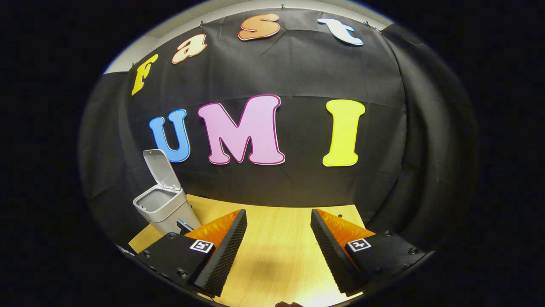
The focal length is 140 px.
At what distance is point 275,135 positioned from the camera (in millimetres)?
488

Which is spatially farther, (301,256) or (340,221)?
(301,256)

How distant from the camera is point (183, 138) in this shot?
1.781ft

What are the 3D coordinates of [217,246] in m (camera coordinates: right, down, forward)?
(-0.039, 0.071, 0.071)

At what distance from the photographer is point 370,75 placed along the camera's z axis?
0.348 meters

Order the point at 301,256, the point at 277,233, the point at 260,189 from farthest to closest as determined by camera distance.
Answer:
the point at 260,189
the point at 277,233
the point at 301,256

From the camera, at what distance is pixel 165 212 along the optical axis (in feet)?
1.091

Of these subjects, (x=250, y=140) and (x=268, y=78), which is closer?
(x=268, y=78)

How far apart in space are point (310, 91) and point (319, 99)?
0.139ft

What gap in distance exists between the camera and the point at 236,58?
0.383 m

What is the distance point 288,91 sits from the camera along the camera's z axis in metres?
0.422

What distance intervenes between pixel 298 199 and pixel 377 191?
42.4 centimetres

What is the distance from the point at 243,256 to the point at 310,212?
0.385 metres

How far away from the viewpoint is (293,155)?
0.514m

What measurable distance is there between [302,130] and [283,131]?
0.215 feet

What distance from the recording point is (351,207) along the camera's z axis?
1.916 feet

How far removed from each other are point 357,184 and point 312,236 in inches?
13.00

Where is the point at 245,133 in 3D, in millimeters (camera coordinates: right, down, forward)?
(-103, -99, 495)

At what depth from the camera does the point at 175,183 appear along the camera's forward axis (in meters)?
0.430

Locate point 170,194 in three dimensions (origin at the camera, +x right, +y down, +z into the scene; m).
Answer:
(-0.455, 0.185, 0.458)

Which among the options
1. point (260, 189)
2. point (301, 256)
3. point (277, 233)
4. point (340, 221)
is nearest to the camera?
point (340, 221)

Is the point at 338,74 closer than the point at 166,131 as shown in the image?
Yes

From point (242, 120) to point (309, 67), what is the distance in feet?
1.092
